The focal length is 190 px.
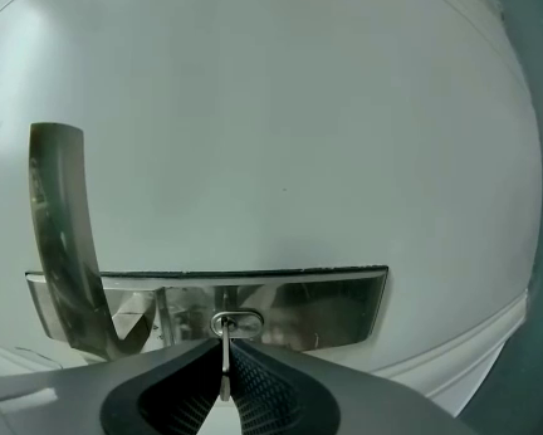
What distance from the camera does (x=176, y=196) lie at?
0.359ft

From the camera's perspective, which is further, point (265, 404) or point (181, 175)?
point (181, 175)

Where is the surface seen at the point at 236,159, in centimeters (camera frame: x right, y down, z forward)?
(-2.0, -3.6, 11.5)

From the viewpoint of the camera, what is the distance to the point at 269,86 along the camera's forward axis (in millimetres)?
114

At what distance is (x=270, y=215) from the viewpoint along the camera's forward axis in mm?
124

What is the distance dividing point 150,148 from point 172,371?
123 mm

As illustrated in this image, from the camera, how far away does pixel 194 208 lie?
113mm

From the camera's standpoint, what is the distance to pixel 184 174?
0.358 ft

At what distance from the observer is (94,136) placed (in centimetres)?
9.2

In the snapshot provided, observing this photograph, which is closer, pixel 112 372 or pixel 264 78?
pixel 112 372

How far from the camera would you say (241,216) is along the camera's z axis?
0.394 ft

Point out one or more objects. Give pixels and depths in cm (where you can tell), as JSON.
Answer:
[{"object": "lock", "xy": [249, 324]}, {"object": "white door", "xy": [241, 125], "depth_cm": 11.4}, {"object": "key", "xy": [225, 363], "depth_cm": 8.2}]

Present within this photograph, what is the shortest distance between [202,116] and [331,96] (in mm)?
86

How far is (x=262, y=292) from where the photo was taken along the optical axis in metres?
0.133

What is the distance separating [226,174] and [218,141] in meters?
0.021

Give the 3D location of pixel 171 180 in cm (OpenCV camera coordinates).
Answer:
(-6.1, -2.5, 10.8)

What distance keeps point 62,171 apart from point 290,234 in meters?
0.141

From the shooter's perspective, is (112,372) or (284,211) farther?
(284,211)
